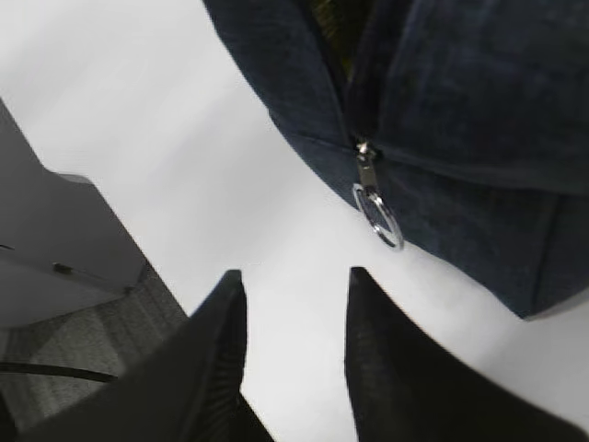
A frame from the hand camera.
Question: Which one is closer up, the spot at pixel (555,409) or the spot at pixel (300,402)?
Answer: Between the spot at pixel (555,409) and the spot at pixel (300,402), the one closer to the camera is the spot at pixel (555,409).

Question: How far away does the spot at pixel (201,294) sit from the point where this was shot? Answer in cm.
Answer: The distance from the camera to the spot at pixel (201,294) comes out to 25.5 centimeters.

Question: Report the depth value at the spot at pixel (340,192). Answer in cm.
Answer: The spot at pixel (340,192) has a depth from the camera of 20.5 centimeters.

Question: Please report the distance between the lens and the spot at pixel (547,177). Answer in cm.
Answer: The image puts the spot at pixel (547,177) at a depth of 8.2 centimeters.

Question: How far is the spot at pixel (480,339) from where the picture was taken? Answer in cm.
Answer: The image puts the spot at pixel (480,339) at a depth of 19.0 centimeters.

